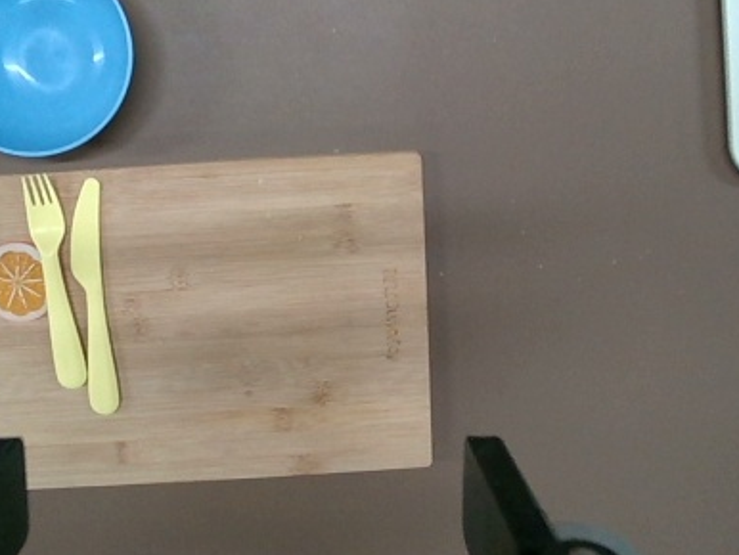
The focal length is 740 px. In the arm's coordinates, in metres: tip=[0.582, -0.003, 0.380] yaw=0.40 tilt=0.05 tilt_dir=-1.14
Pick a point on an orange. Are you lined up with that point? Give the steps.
Orange: at (12, 278)
Where the gripper would land: (278, 190)
Offset right in the image ≈ -0.192 m
Offset up in the image ≈ -0.059 m
Image right, in the arm's axes = (cos(yaw), sin(yaw)) = (cos(0.40), sin(0.40)) = (0.921, 0.389)
Image up, in the arm's axes = (-sin(yaw), cos(yaw)) = (-0.389, 0.921)
Move = offset right × image right + offset up × image up = -0.192 × (0.921, 0.389) + (-0.059) × (-0.389, 0.921) = (-0.154, -0.129) m
New position = tip + move = (0.582, -0.003) + (-0.154, -0.129) = (0.428, -0.132) m
Length of the move = √((-0.154)² + (-0.129)²) = 0.201 m
Lined up (within 0.02 m)? 0.201 ≥ 0.02, so no
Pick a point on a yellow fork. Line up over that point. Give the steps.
Yellow fork: at (46, 221)
Where the gripper would land: (278, 190)
Offset right in the image ≈ -0.165 m
Offset up in the image ≈ -0.017 m
Image right, in the arm's axes = (cos(yaw), sin(yaw)) = (cos(0.40), sin(0.40)) = (0.921, 0.389)
Image up, in the arm's axes = (-sin(yaw), cos(yaw)) = (-0.389, 0.921)
Move = offset right × image right + offset up × image up = -0.165 × (0.921, 0.389) + (-0.017) × (-0.389, 0.921) = (-0.145, -0.080) m
New position = tip + move = (0.582, -0.003) + (-0.145, -0.080) = (0.437, -0.083) m
Length of the move = √((-0.145)² + (-0.080)²) = 0.166 m
Lined up before the move (within 0.02 m)? 0.166 ≥ 0.02, so no
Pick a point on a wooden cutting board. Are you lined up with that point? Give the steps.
Wooden cutting board: at (268, 280)
Where the gripper would land: (278, 190)
Offset right in the image ≈ -0.008 m
Offset up in the image ≈ -0.065 m
Image right, in the arm's axes = (cos(yaw), sin(yaw)) = (cos(0.40), sin(0.40)) = (0.921, 0.389)
Image up, in the arm's axes = (-sin(yaw), cos(yaw)) = (-0.389, 0.921)
Move = offset right × image right + offset up × image up = -0.008 × (0.921, 0.389) + (-0.065) × (-0.389, 0.921) = (0.018, -0.063) m
New position = tip + move = (0.582, -0.003) + (0.018, -0.063) = (0.600, -0.066) m
Length of the move = √(0.018² + (-0.063)²) = 0.066 m
Lined up (within 0.02 m)? 0.066 ≥ 0.02, so no
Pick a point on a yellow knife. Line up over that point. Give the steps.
Yellow knife: at (85, 232)
Where the gripper would land: (278, 190)
Offset right in the image ≈ -0.138 m
Offset up in the image ≈ -0.026 m
Image right, in the arm's axes = (cos(yaw), sin(yaw)) = (cos(0.40), sin(0.40)) = (0.921, 0.389)
Image up, in the arm's axes = (-sin(yaw), cos(yaw)) = (-0.389, 0.921)
Move = offset right × image right + offset up × image up = -0.138 × (0.921, 0.389) + (-0.026) × (-0.389, 0.921) = (-0.117, -0.078) m
New position = tip + move = (0.582, -0.003) + (-0.117, -0.078) = (0.465, -0.081) m
Length of the move = √((-0.117)² + (-0.078)²) = 0.141 m
Lined up before the move (within 0.02 m)? 0.141 ≥ 0.02, so no
